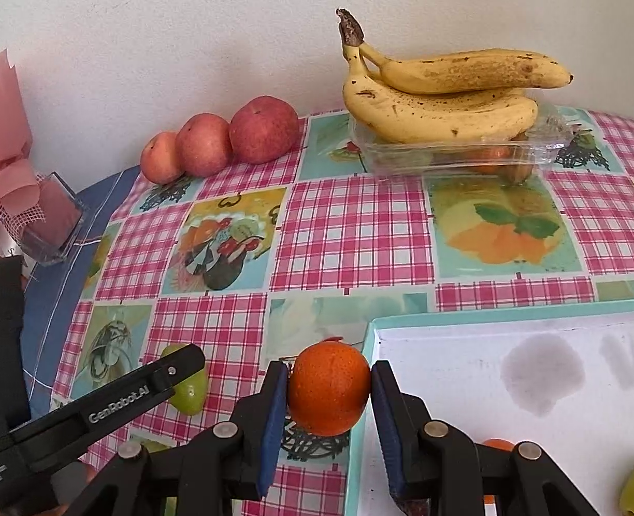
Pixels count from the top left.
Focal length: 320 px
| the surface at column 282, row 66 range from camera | 0.33 m. |
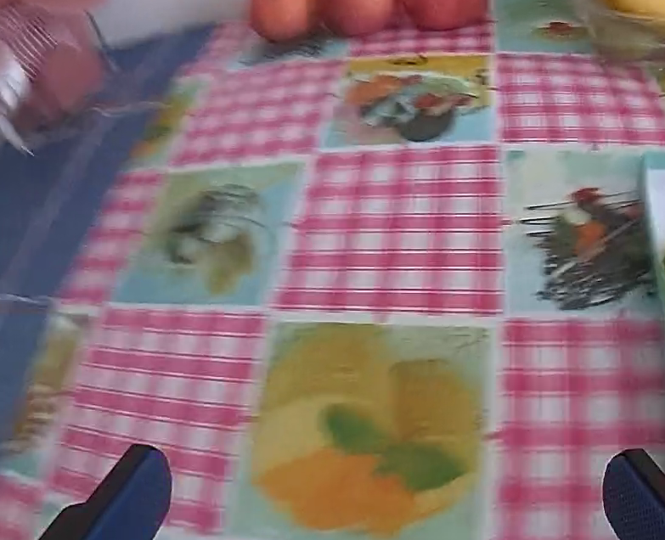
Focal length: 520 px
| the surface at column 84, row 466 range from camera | 0.25 m. |
